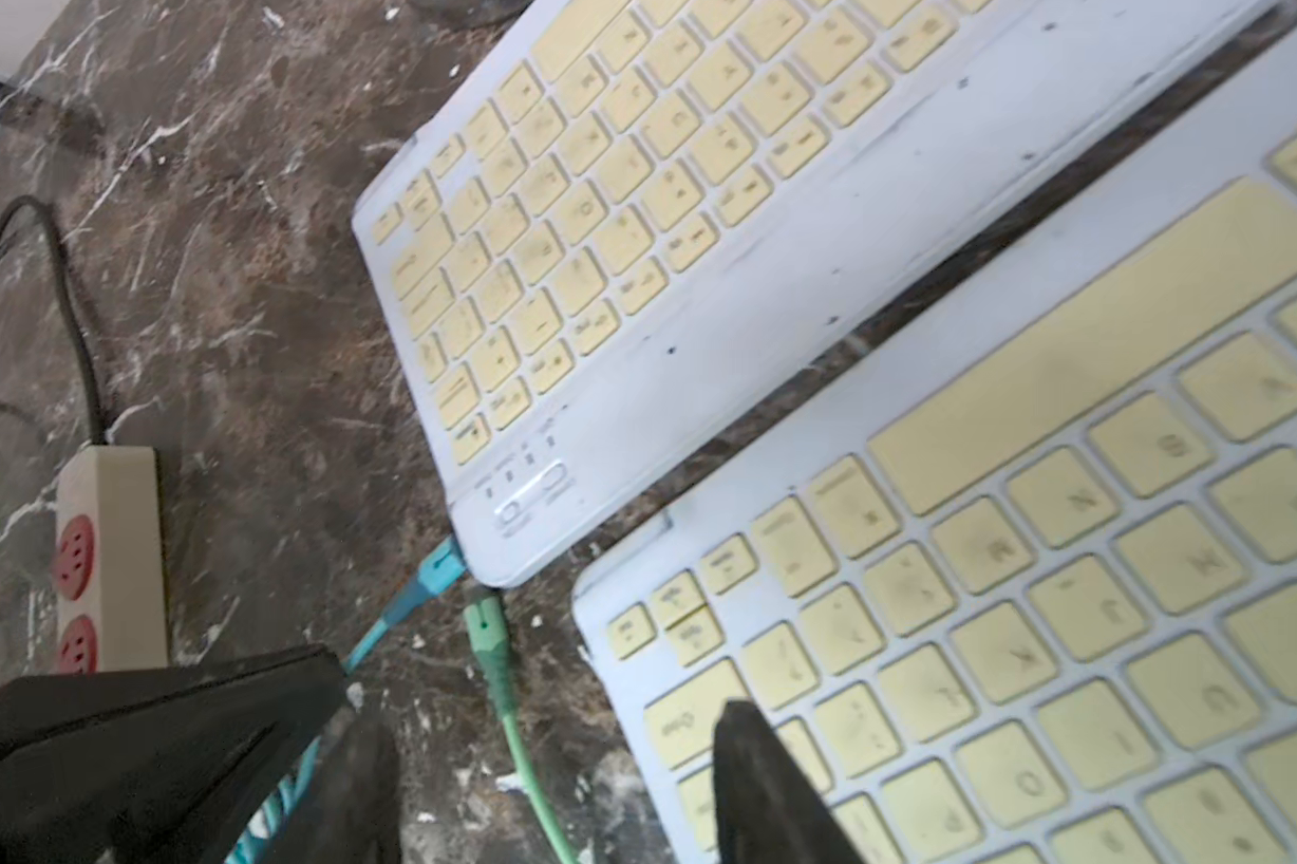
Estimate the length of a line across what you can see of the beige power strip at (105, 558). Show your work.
Real span ~ 5.2 cm
Edge pixels: (53, 560), (161, 556)
Span in the image = sqrt((161 - 53)**2 + (560 - 556)**2) = 108 px
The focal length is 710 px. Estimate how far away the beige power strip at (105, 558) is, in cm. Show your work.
Depth = focal length * real span / span in the image = 710 * 5.2 / 108 = 34.2 cm
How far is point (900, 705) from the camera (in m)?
0.147
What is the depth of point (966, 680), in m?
0.142
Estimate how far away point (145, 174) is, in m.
0.440
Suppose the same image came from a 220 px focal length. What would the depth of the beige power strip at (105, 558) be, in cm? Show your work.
Depth = focal length * real span / span in the image = 220 * 5.2 / 108 = 10.6 cm
